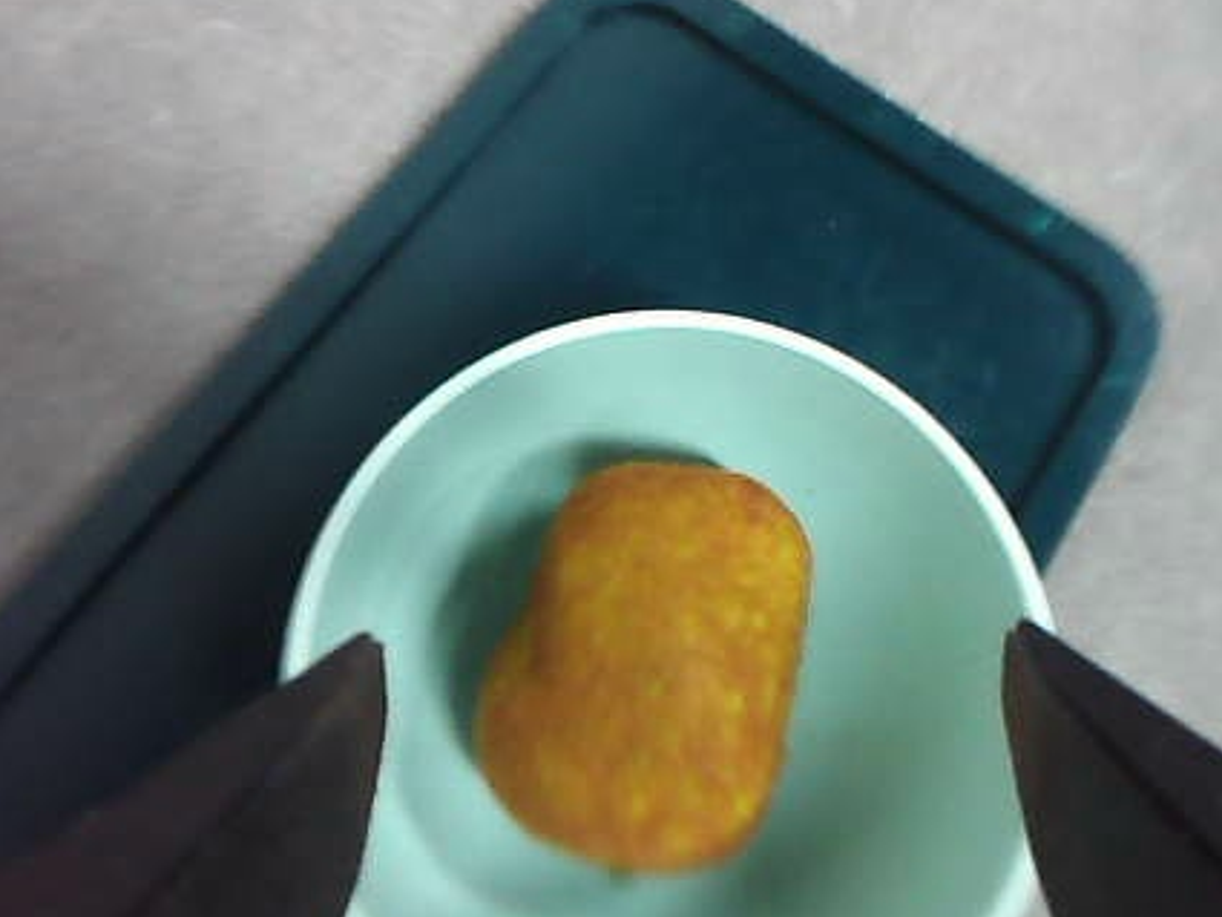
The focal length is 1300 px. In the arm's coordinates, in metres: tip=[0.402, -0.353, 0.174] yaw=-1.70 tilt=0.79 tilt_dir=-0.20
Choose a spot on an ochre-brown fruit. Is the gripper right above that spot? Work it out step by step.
Ochre-brown fruit: pixel (645, 662)
Going straight down, the gripper lands at: (666, 780)
Offset right in the picture ≈ -0.004 m
Offset up in the picture ≈ 0.017 m
Picture right, in the arm's axes = (cos(yaw), sin(yaw)) = (cos(-1.70), sin(-1.70)) = (-0.129, -0.992)
Picture up, in the arm's axes = (-sin(yaw), cos(yaw)) = (0.992, -0.129)
Move = offset right * picture right + offset up * picture up = -0.004 * (-0.129, -0.992) + 0.017 * (0.992, -0.129) = (0.017, 0.002) m
New position = tip + move = (0.402, -0.353) + (0.017, 0.002) = (0.419, -0.351) m
Length of the move = sqrt(0.017^2 + 0.002^2) = 0.017 m
Lined up (within 0.02 m)? 0.017 < 0.02, so yes
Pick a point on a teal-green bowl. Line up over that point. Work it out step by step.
Teal-green bowl: pixel (924, 613)
Going straight down, the gripper lands at: (666, 780)
Offset right in the picture ≈ 0.046 m
Offset up in the picture ≈ 0.030 m
Picture right, in the arm's axes = (cos(yaw), sin(yaw)) = (cos(-1.70), sin(-1.70)) = (-0.129, -0.992)
Picture up, in the arm's axes = (-sin(yaw), cos(yaw)) = (0.992, -0.129)
Move = offset right * picture right + offset up * picture up = 0.046 * (-0.129, -0.992) + 0.030 * (0.992, -0.129) = (0.024, -0.050) m
New position = tip + move = (0.402, -0.353) + (0.024, -0.050) = (0.426, -0.403) m
Length of the move = sqrt(0.024^2 + (-0.050)^2) = 0.055 m
Lined up to begin with (within 0.02 m)? 0.055 >= 0.02, so no
